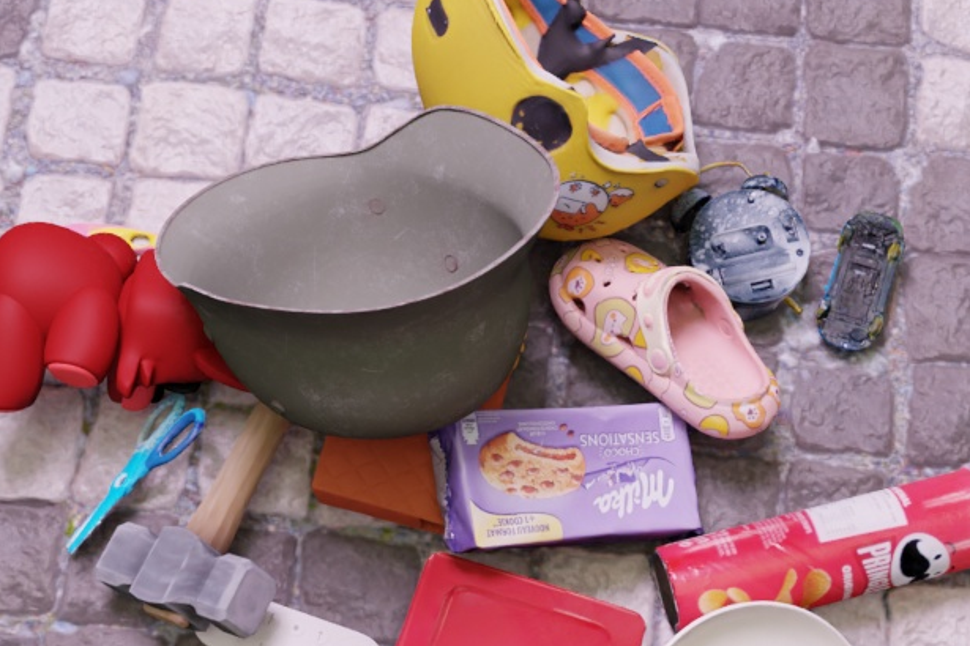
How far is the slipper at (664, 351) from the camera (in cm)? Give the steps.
Edges: (566, 252), (777, 414)
Physical size parallel to the image plane ≈ 18.4 cm
Size in pixels = √((777 − 566)² + (414 − 252)²) = 266 px
Focal length ≈ 1450 px
Depth = focal length × physical size / size in pixels = 1450 × 18.4 / 266 = 100.3 cm
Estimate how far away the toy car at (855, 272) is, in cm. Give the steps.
Edges: (883, 213), (840, 351)
Physical size parallel to the image plane ≈ 10.6 cm
Size in pixels = √((883 − 840)² + (351 − 213)²) = 145 px
Depth = focal length × physical size / size in pixels = 1450 × 10.6 / 145 = 106.0 cm
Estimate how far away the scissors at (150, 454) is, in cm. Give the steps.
Edges: (182, 391), (69, 556)
Physical size parallel to the image plane ≈ 13.7 cm
Size in pixels = √((182 − 69)² + (556 − 391)²) = 200 px
Depth = focal length × physical size / size in pixels = 1450 × 13.7 / 200 = 99.3 cm
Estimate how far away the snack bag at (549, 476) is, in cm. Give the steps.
Edges: (435, 485), (694, 466)
Physical size parallel to the image plane ≈ 17.6 cm
Size in pixels = √((694 − 435)² + (485 − 466)²) = 260 px
Depth = focal length × physical size / size in pixels = 1450 × 17.6 / 260 = 98.2 cm
